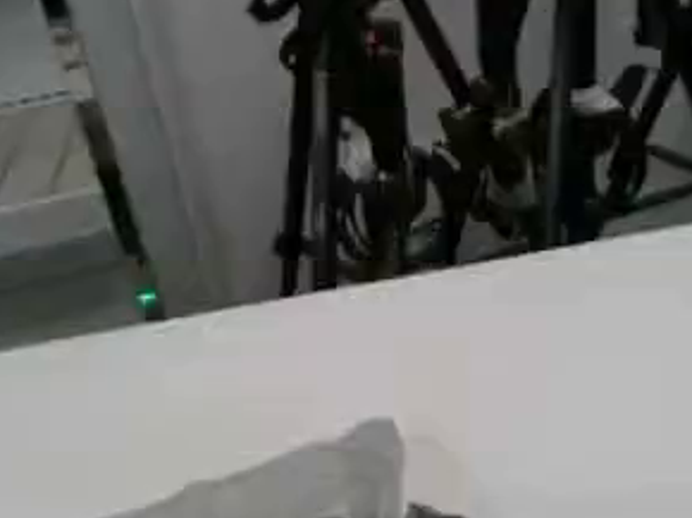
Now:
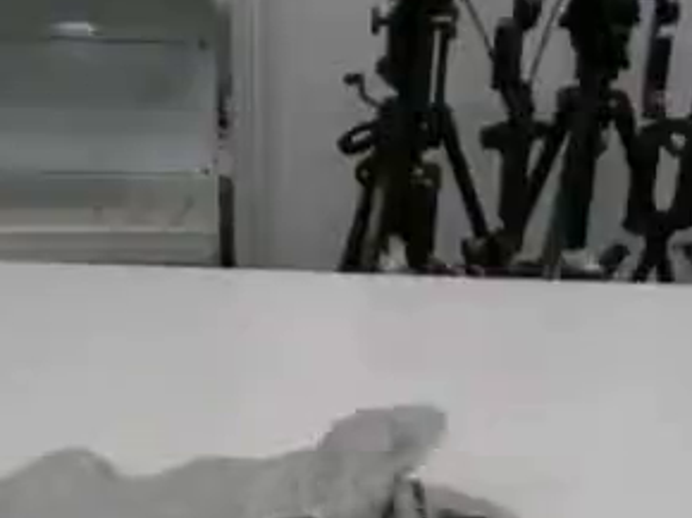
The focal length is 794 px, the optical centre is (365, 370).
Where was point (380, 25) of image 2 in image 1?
out of view
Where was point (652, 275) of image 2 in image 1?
[676, 95]
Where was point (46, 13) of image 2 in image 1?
out of view
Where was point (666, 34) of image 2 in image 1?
out of view
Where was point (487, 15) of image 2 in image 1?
out of view
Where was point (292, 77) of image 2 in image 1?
out of view
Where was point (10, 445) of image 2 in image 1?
out of view
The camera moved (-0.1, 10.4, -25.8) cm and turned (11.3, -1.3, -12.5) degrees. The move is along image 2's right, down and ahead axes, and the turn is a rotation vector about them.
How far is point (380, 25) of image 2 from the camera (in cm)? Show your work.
Same point in image 1: out of view, so can't triangulate
Depth ≈ 107.6 cm
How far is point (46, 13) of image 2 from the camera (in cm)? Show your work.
Same point in image 1: out of view, so can't triangulate
Depth ≈ 119.9 cm
